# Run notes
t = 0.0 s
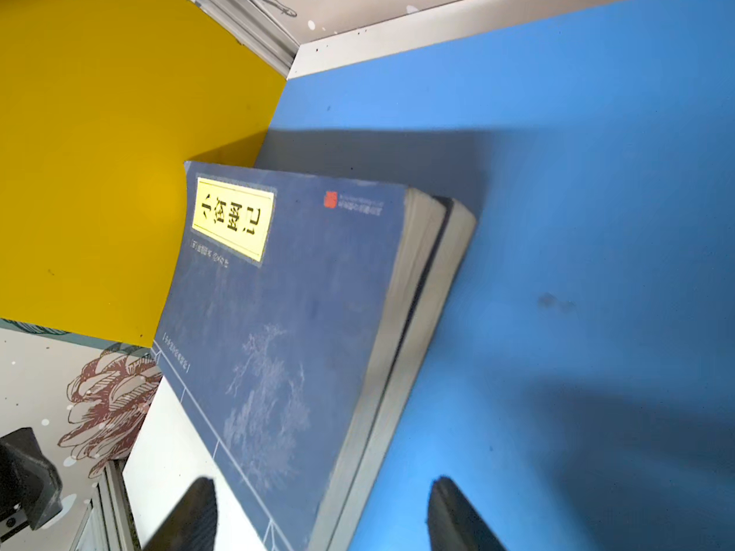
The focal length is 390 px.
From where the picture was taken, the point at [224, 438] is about 17.2 cm away.
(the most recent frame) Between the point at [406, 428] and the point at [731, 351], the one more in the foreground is the point at [731, 351].
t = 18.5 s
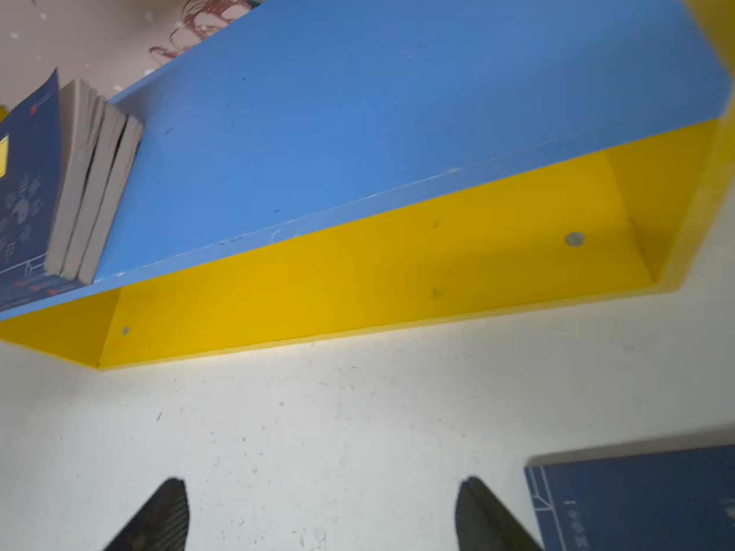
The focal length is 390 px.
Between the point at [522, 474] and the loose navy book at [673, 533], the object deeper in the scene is the point at [522, 474].
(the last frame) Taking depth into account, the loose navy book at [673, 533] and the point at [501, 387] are 9.2 cm apart.
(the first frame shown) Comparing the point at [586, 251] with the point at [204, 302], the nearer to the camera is the point at [586, 251].
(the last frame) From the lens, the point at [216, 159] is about 22.7 cm away.
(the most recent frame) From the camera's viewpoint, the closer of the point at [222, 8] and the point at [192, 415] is the point at [192, 415].
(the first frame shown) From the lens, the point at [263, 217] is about 17.7 cm away.
